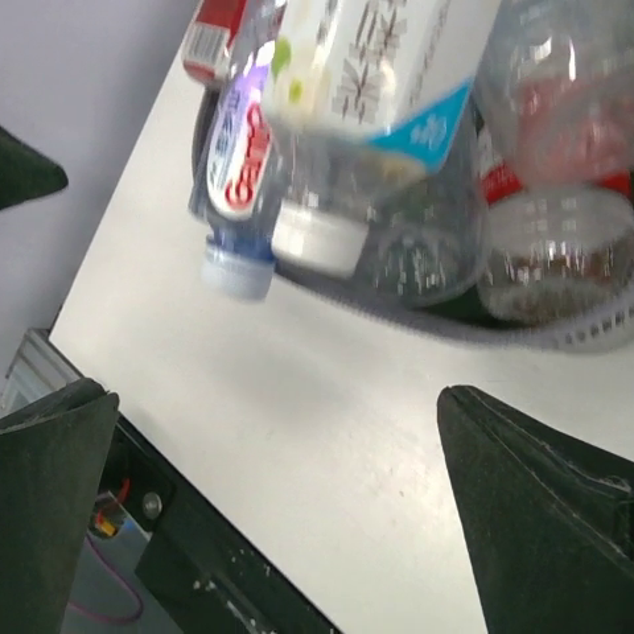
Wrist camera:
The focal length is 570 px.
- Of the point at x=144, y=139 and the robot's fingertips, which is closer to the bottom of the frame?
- The robot's fingertips
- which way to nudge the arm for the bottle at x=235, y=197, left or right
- Left
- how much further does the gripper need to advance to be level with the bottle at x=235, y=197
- Roughly 96 mm
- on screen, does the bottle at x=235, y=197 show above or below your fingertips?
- Above
